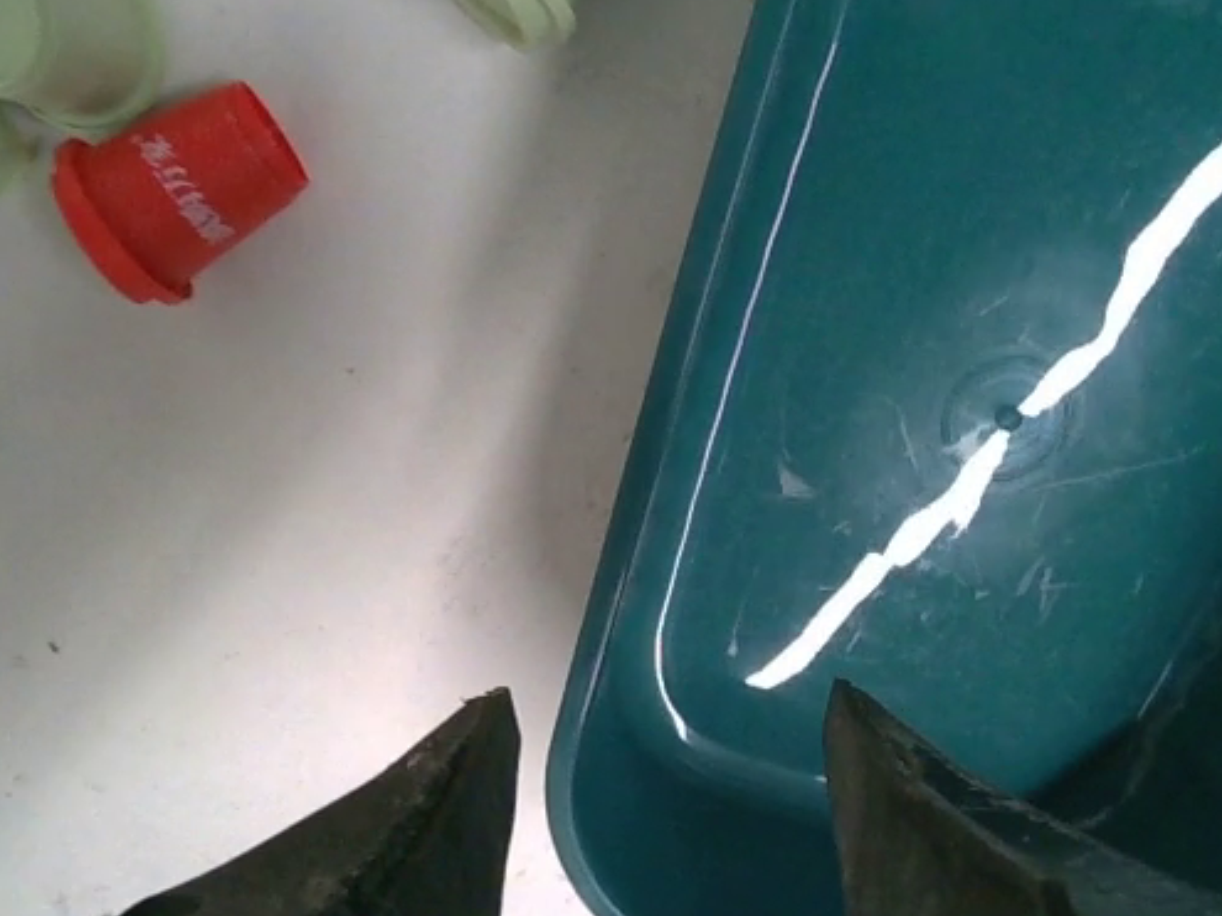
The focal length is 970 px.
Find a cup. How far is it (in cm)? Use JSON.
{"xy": [156, 201], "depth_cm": 18.8}
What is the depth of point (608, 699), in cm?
23.6
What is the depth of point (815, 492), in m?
0.226
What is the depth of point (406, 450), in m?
0.234
